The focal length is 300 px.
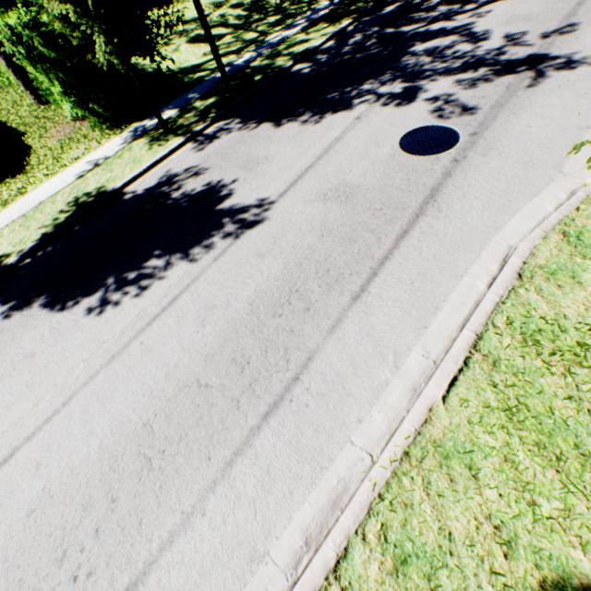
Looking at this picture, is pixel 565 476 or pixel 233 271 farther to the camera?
pixel 233 271

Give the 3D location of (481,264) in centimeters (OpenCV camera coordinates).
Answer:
(262, -44, 416)

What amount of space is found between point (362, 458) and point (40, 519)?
4001mm

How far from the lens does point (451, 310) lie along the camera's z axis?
3889 mm

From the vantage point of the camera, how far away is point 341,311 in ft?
14.0

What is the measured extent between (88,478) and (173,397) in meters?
1.35

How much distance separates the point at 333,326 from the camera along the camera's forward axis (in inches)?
164

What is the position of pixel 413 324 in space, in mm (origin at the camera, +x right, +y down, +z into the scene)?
(1556, 384, 3904)

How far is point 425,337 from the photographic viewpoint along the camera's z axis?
148 inches

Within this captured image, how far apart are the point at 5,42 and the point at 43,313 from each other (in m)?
12.7

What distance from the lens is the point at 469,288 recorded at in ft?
13.1

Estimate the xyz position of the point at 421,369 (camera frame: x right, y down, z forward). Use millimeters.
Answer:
(1518, 895, 3559)

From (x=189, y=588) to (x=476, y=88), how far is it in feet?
32.5

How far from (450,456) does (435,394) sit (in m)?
0.60

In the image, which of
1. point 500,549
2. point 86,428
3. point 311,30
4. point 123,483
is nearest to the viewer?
point 500,549

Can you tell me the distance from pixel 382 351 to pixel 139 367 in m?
3.63

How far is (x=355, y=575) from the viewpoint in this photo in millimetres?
2596

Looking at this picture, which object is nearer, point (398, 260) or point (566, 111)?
point (398, 260)

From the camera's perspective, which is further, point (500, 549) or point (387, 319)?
point (387, 319)

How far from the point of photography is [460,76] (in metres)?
7.15

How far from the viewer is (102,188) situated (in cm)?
818

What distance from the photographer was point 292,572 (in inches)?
110

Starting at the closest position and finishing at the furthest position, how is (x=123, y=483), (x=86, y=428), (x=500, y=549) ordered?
(x=500, y=549) < (x=123, y=483) < (x=86, y=428)
